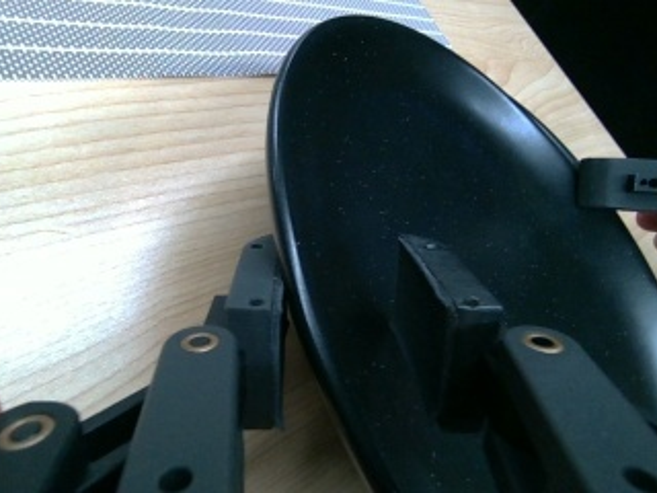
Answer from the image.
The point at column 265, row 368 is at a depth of 0.08 m.
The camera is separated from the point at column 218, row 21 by 0.20 m.
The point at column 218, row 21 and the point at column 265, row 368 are 0.18 m apart.
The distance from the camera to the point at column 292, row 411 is 0.14 m.
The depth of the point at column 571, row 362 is 0.07 m.
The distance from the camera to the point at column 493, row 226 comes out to 0.20 m.
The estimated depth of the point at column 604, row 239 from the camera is 0.22 m.
